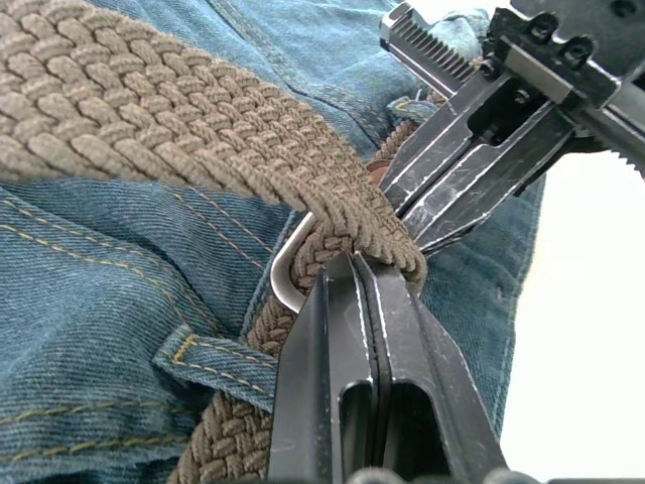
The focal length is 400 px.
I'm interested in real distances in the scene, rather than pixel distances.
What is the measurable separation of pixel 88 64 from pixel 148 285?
0.196 ft

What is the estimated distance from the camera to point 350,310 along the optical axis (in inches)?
2.68

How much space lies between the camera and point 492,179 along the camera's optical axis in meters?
0.109

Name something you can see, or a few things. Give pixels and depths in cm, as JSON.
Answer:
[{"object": "buckle", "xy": [286, 277], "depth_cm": 10.5}]

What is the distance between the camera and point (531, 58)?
99mm

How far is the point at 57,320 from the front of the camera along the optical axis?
9.3cm

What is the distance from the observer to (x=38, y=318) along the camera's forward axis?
9.4cm

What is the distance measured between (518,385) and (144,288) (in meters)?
0.123

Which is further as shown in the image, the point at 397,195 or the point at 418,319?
the point at 397,195

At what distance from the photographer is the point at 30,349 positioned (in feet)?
0.284

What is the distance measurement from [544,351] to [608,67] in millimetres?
99

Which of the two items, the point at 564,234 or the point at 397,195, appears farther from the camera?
the point at 564,234

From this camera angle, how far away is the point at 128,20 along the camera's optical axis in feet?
0.223

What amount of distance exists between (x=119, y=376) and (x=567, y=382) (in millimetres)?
145

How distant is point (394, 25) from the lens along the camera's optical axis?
6.21 inches

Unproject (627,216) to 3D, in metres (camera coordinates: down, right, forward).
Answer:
(-0.014, 0.176, 0.225)

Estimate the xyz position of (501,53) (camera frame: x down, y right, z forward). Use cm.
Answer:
(-5.1, 4.9, 10.6)

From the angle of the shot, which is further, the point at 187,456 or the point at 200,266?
the point at 200,266
